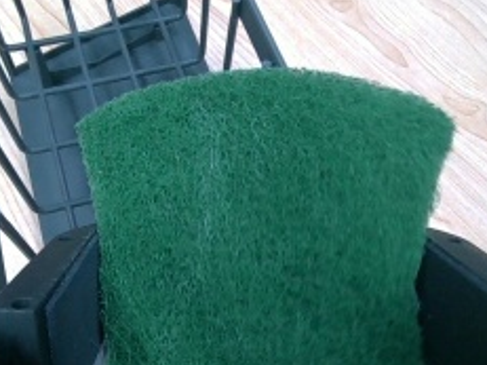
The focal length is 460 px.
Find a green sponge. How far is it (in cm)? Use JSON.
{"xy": [264, 169], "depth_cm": 8.6}
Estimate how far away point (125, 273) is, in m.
0.085
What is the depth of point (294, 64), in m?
0.268
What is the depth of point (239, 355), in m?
0.078
